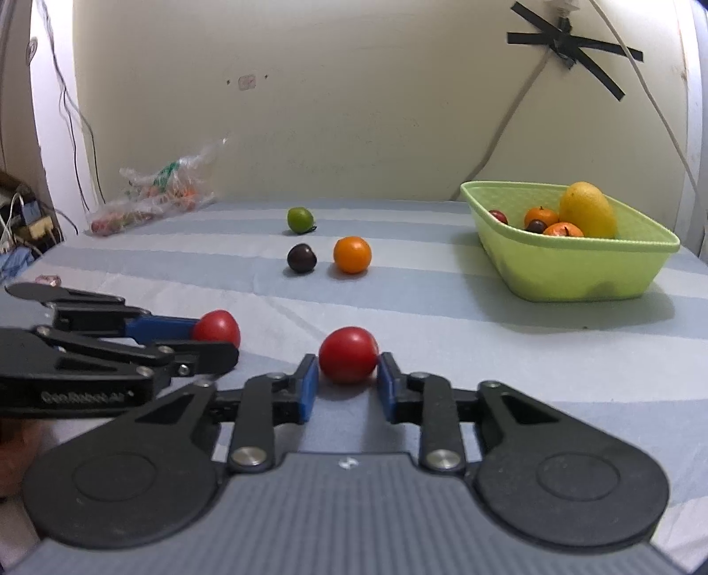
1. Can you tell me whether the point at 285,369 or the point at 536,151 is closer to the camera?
The point at 285,369 is closer.
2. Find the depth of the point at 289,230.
Estimated at 381 millimeters.
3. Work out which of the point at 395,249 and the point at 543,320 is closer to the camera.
Looks like the point at 543,320.
